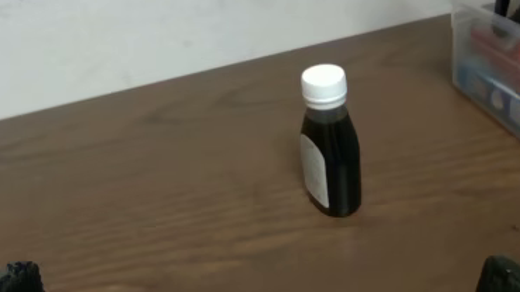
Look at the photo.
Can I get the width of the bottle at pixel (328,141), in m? 0.039 m.
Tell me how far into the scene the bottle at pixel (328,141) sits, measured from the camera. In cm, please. 31.3 cm.
